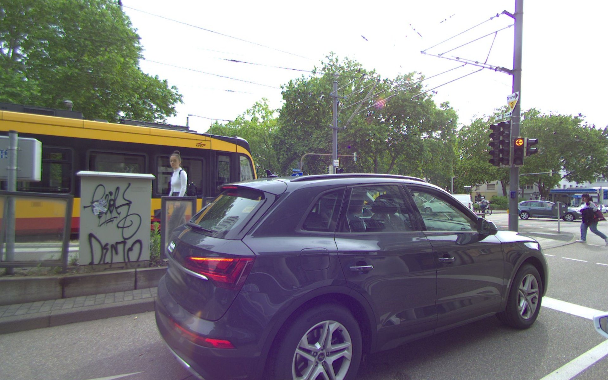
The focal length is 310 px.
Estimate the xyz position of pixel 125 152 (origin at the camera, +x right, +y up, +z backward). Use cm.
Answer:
(-531, 111, -916)

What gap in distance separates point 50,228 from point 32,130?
2491mm

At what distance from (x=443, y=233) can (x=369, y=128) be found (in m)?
34.1

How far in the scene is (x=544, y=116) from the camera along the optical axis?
5753 cm

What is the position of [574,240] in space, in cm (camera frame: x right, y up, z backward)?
(896, -154, -1042)

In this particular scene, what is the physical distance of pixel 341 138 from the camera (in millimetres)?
36890

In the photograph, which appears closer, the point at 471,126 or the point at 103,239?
the point at 103,239

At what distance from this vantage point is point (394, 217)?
2894 millimetres

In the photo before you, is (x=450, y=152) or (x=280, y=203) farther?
(x=450, y=152)

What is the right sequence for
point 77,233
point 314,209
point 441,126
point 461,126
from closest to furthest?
point 314,209 → point 77,233 → point 441,126 → point 461,126

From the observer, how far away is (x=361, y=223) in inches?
145

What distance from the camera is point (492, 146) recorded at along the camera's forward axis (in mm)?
10232

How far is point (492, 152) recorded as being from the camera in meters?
10.2

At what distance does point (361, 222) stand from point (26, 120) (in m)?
9.27

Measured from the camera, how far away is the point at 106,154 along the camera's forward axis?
427 inches

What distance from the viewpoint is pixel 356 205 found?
3753 mm

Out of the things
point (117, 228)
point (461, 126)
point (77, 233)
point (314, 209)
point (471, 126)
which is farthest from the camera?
point (461, 126)

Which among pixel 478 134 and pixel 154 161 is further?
pixel 478 134

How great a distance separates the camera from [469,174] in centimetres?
7348

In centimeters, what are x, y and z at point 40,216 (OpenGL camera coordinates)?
(-698, -62, -819)

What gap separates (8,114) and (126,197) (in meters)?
6.63

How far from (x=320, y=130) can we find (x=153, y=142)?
3559 centimetres

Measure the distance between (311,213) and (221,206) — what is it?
109 centimetres
